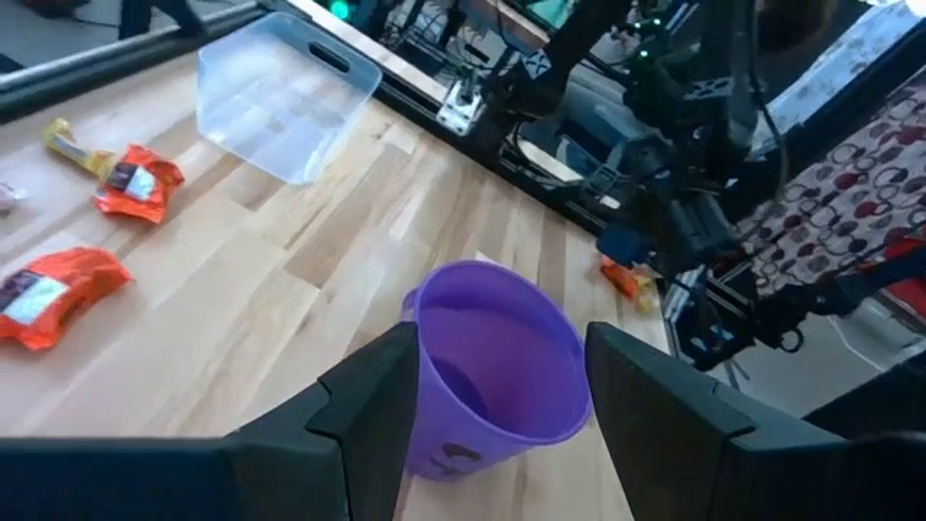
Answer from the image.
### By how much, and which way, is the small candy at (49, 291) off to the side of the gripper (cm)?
26.5 cm left

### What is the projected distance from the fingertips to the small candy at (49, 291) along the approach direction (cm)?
Approximately 16.3 cm

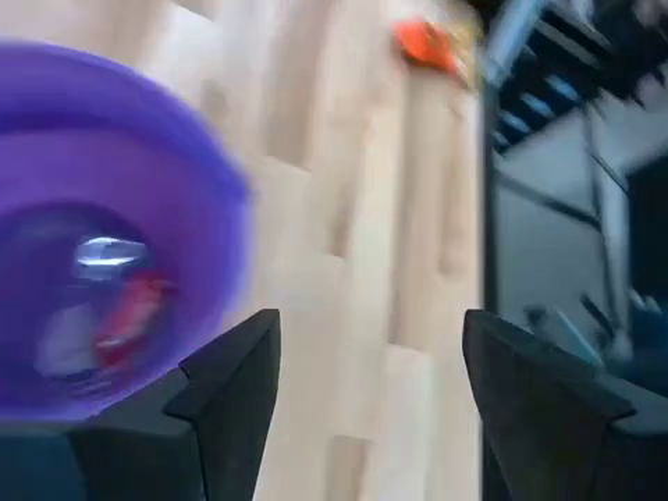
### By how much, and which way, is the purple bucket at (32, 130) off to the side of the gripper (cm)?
14.9 cm left

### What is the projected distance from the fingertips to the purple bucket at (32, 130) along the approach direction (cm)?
Approximately 11.3 cm

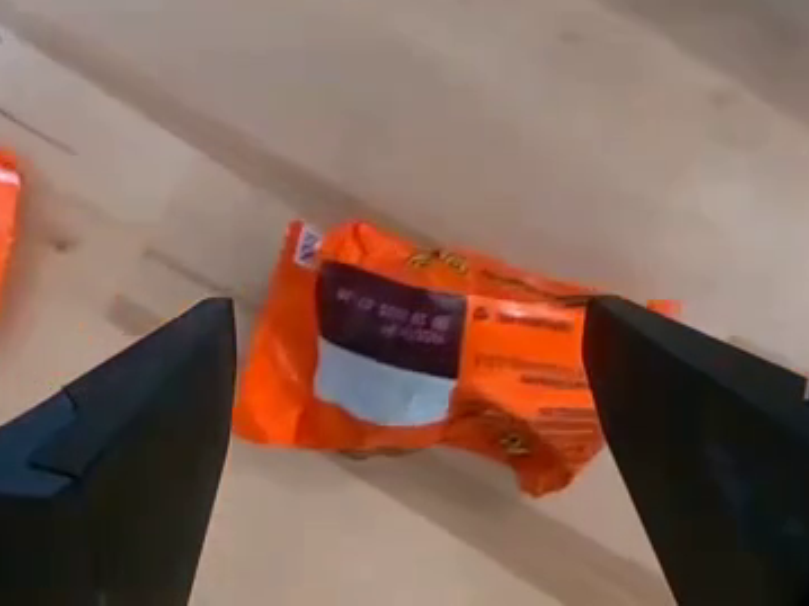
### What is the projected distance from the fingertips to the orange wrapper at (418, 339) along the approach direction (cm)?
Approximately 1.8 cm

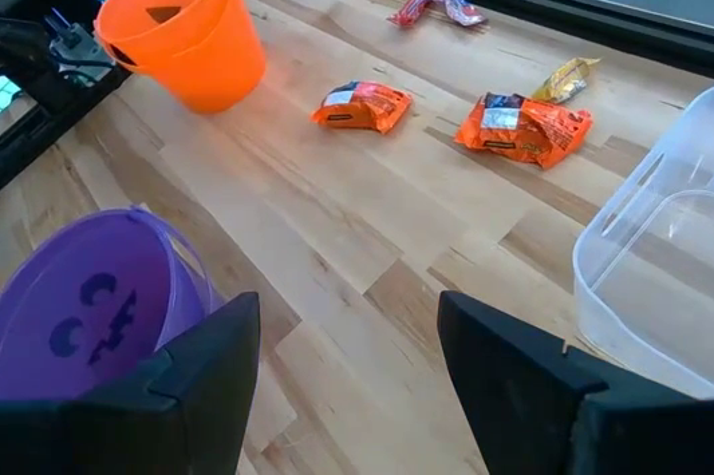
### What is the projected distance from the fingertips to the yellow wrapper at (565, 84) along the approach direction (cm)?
Approximately 24.8 cm

